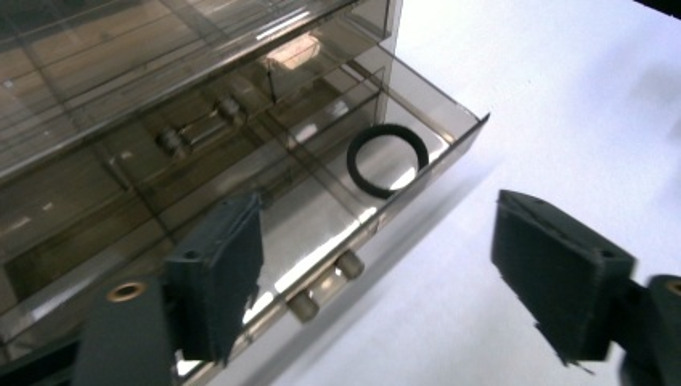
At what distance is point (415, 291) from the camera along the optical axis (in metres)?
0.19

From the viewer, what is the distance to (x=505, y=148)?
24.1cm

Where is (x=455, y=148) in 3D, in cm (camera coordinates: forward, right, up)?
(16.3, 5.4, 2.1)

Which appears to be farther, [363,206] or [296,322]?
[363,206]

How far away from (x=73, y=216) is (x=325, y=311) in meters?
0.12

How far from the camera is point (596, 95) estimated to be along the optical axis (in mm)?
269

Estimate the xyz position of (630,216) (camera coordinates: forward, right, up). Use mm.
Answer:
(214, 179, -14)

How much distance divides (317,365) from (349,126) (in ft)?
0.45

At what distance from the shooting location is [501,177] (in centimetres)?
22.8

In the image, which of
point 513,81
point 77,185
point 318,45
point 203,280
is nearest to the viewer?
point 203,280

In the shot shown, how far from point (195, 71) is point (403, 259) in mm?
141

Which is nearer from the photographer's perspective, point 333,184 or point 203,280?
point 203,280

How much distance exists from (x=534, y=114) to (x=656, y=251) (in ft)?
0.38

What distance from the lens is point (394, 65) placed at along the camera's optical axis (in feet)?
0.63

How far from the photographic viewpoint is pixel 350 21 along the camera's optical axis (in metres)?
0.16

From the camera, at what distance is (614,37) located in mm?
308

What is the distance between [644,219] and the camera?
8.37 inches

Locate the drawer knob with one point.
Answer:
(326, 290)

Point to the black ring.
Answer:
(386, 158)
